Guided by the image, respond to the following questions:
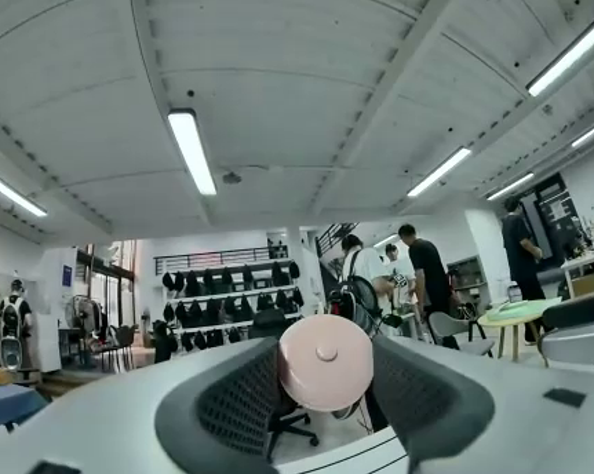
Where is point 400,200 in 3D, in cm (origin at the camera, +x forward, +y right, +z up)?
(426.4, 230.1, 83.0)

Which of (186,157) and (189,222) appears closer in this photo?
(186,157)

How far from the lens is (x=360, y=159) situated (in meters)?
2.720

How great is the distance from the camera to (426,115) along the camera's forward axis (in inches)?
76.19

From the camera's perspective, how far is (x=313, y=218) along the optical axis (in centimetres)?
414.3

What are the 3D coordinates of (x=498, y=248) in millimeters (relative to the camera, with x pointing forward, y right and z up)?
(3618, 4746, -288)

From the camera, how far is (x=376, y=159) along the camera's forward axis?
8.990ft

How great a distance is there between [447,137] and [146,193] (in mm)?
4336

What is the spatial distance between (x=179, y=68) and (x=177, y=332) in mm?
2993

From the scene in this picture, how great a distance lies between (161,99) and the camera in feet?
4.469

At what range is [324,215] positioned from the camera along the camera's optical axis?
13.792 ft

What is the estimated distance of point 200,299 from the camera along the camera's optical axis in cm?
278.6

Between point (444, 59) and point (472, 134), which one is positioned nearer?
point (444, 59)

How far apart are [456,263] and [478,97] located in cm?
374.0

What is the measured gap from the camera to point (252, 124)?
1.963m

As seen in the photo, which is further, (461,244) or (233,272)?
(461,244)

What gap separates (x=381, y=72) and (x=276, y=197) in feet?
8.019
